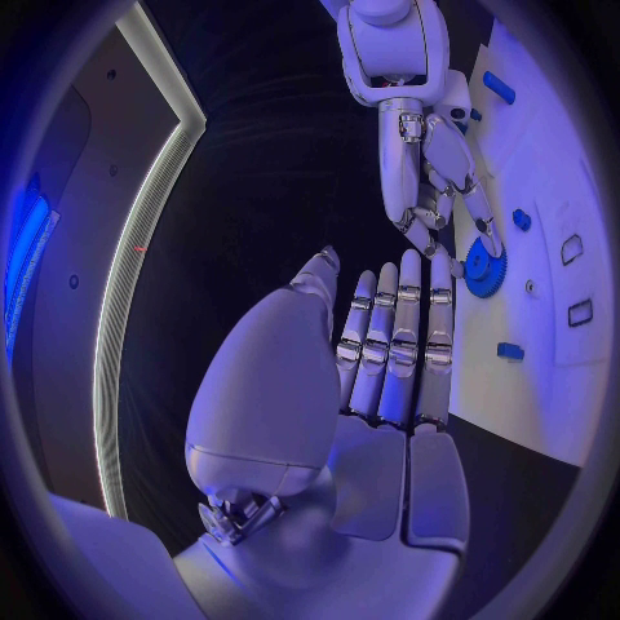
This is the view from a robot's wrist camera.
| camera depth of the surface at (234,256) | 29.0 inches |
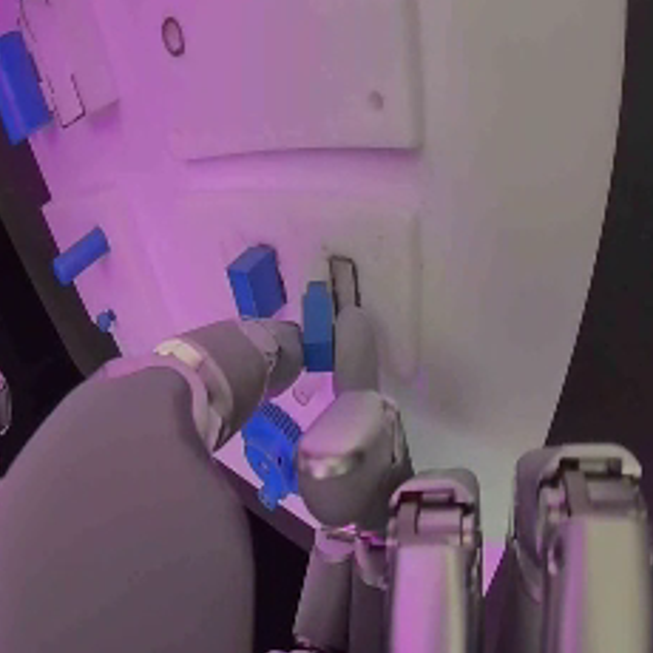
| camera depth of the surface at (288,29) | 4.2 inches |
